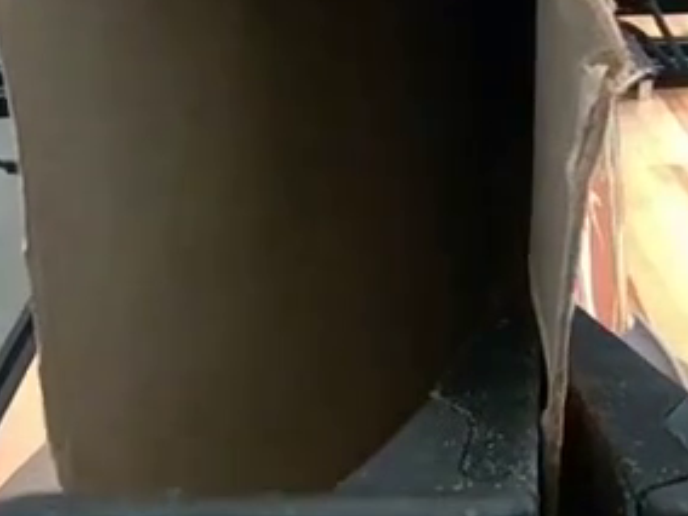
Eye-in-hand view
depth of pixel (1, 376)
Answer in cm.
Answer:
Roughly 44.1 cm from the viewpoint.
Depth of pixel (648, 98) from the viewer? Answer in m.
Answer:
Estimated at 0.638 m.
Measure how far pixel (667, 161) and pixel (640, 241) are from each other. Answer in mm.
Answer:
Roughly 110 mm.
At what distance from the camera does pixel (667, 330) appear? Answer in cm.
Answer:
41.5 cm from the camera.
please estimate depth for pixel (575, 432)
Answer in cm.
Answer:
Roughly 7.6 cm.
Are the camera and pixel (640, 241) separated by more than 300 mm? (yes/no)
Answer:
Yes.
